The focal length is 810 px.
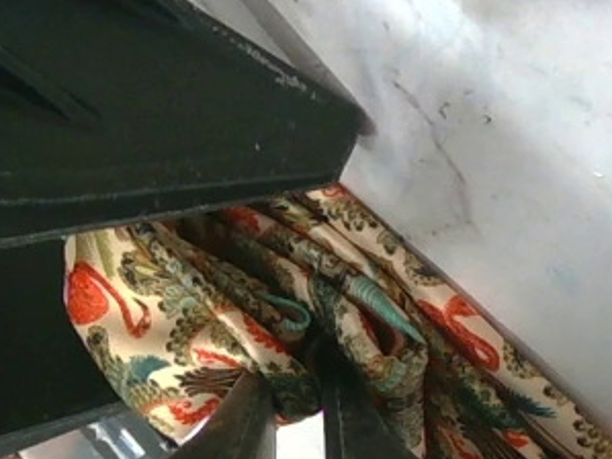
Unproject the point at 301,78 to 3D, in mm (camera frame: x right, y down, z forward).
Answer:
(0, -21, 112)

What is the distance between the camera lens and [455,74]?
99 mm

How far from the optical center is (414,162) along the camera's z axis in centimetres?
11.3

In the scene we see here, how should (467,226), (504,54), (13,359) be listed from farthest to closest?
(13,359) → (467,226) → (504,54)

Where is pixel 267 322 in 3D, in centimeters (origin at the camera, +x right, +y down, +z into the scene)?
(-0.6, 1.5, 13.2)

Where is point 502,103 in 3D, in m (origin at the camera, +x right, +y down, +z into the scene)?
(0.023, -0.015, 0.095)

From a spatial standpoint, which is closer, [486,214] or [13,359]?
[486,214]

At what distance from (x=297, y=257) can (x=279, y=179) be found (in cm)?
2.5

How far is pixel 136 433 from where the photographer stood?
367 mm

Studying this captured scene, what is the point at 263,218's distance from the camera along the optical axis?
0.442ft

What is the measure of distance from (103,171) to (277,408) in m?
0.057

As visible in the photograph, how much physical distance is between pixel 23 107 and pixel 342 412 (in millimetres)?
59

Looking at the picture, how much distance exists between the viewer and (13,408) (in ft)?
0.525

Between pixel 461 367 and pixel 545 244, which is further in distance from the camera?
pixel 461 367

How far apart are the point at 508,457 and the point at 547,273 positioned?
3.3 centimetres

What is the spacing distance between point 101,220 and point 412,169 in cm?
4.3

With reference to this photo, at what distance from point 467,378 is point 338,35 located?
0.054m

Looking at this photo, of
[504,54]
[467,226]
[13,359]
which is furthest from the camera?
[13,359]

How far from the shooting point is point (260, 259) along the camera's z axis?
0.434 ft

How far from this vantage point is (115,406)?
166 millimetres

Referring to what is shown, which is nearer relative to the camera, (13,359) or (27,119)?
(27,119)

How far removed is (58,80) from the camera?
0.100 metres

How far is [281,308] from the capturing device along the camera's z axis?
5.18 inches
